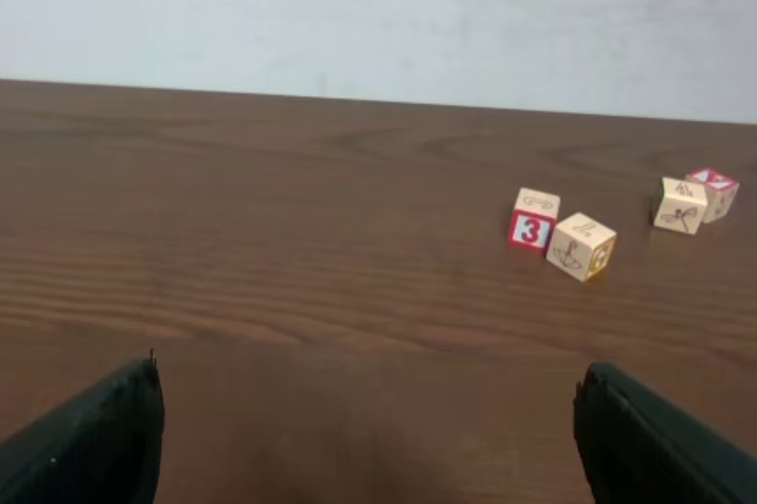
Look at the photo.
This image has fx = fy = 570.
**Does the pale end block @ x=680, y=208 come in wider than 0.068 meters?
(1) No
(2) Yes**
(1) No

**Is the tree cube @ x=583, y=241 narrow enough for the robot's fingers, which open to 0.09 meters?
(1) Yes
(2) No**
(1) Yes

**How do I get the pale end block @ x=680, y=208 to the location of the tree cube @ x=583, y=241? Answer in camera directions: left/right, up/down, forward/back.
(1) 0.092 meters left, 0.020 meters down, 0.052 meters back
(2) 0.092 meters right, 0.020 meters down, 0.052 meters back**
(1) 0.092 meters left, 0.020 meters down, 0.052 meters back

